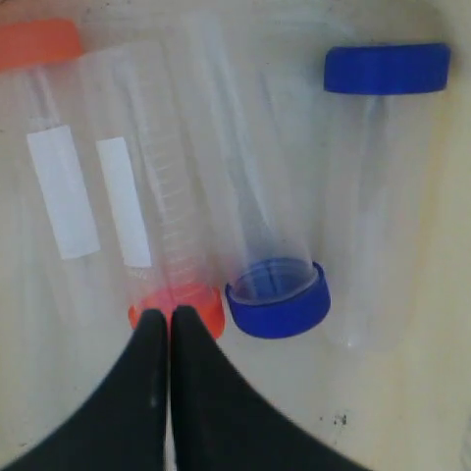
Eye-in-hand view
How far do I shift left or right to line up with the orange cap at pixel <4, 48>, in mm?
Left 48 mm.
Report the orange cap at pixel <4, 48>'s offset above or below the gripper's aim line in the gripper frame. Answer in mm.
Up 68 mm.
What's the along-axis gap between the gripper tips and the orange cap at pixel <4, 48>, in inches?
2.2 in.
